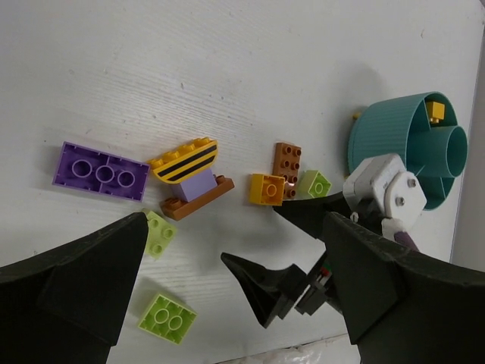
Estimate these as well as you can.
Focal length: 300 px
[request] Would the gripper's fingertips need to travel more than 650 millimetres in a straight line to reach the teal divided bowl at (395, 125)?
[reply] No.
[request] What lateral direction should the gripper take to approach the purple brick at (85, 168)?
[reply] Left.
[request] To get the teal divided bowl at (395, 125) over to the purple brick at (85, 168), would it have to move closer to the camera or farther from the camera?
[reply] Closer.
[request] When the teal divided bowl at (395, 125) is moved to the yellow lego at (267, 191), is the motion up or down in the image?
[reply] Down.
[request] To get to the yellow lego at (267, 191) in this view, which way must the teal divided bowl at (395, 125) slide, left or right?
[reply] Left.
